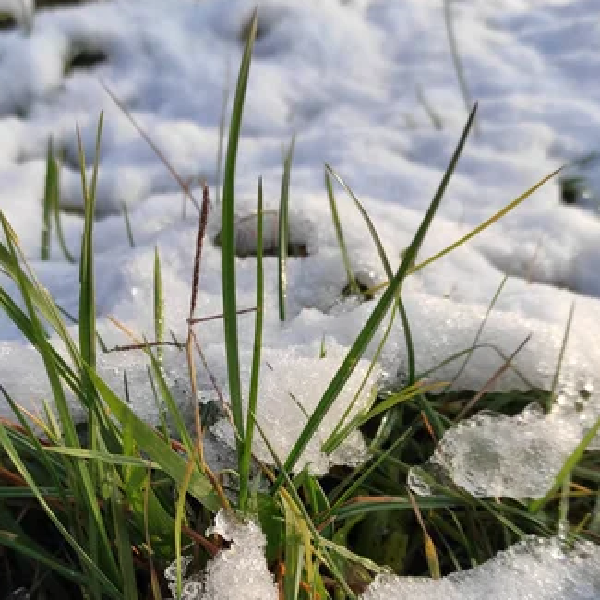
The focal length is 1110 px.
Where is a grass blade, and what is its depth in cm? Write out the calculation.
Position in the image: (231, 235)
Opposite edges: (239, 449), (257, 10)
Apparent size = sqrt((257 - 239)**2 + (449 - 10)**2) = 439 px
True size ~ 10.0 cm
Distance = focal length * true size / apparent size = 1110 * 10.0 / 439 = 25.3 cm
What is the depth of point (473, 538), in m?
0.325
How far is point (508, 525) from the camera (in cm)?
31.5
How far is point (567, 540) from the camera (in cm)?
31.8
